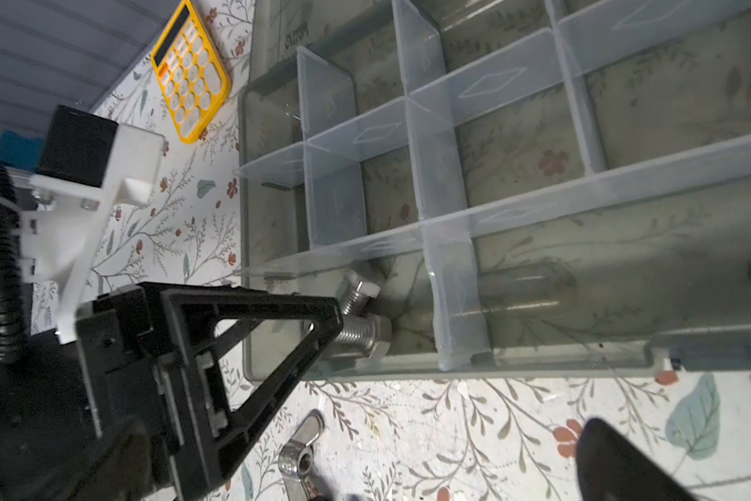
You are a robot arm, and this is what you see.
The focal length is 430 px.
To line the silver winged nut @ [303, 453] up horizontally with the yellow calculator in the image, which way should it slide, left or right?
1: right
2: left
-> 2
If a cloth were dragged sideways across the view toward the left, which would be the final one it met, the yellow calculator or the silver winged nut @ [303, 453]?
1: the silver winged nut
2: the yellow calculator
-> 2
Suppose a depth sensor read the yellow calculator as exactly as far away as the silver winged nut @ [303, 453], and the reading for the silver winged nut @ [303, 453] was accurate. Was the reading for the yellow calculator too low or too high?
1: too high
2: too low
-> 2
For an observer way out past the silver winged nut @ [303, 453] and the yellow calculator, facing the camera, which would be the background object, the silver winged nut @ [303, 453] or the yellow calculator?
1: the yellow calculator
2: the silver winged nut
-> 2
